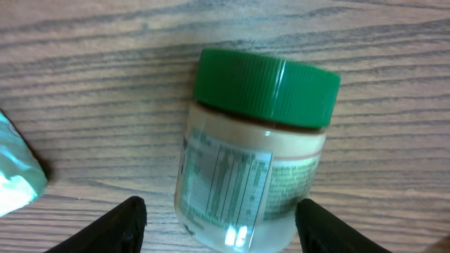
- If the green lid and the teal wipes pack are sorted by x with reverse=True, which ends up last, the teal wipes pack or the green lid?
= the teal wipes pack
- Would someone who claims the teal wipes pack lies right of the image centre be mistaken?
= yes
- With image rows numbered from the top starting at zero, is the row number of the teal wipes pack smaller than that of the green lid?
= no
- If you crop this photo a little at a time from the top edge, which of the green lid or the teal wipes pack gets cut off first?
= the green lid
